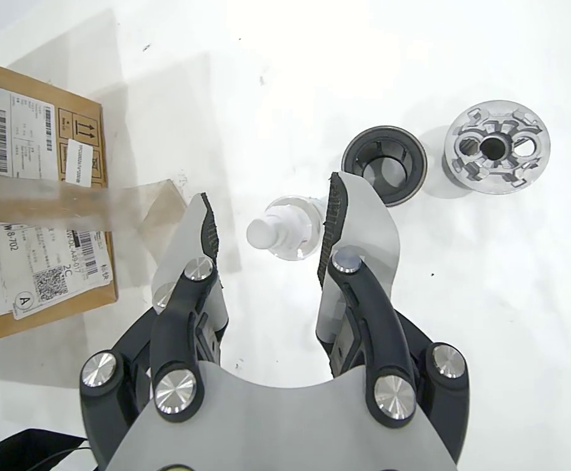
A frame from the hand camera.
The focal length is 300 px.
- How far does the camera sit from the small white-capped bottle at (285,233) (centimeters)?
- ~15.3 centimeters.
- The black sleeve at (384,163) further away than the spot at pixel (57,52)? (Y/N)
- N.
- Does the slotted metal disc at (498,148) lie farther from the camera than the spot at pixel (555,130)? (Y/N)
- N.
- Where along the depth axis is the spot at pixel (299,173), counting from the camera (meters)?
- ~0.268 meters.
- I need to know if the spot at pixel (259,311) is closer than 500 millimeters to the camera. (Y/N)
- Y.
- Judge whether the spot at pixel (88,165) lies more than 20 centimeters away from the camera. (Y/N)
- Y.
